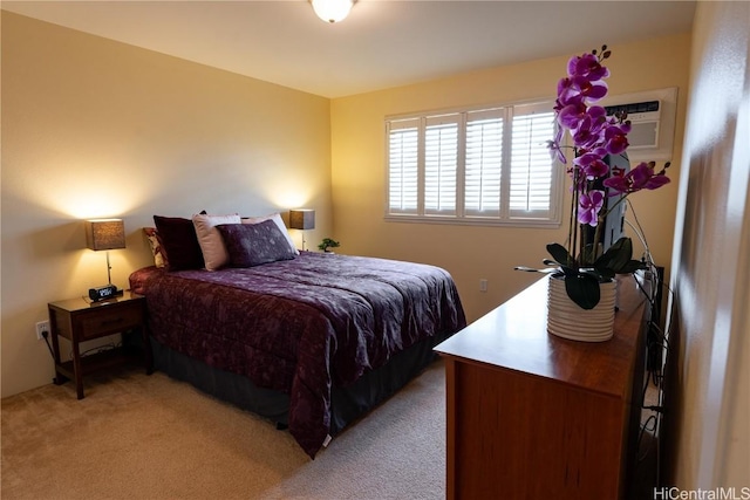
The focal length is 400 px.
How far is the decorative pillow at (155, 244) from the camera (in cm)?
318.9
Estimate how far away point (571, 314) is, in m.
1.158
